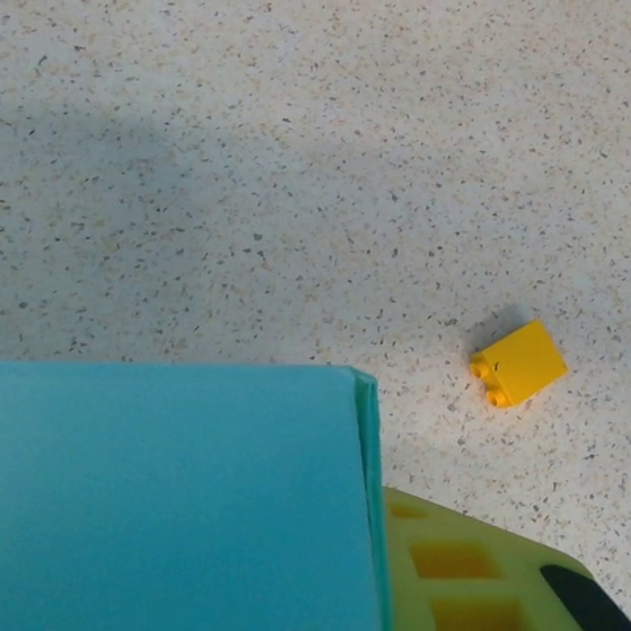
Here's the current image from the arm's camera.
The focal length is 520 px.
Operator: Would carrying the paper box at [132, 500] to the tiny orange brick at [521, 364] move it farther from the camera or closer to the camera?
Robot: farther
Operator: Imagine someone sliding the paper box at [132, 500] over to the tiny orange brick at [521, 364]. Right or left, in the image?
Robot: right
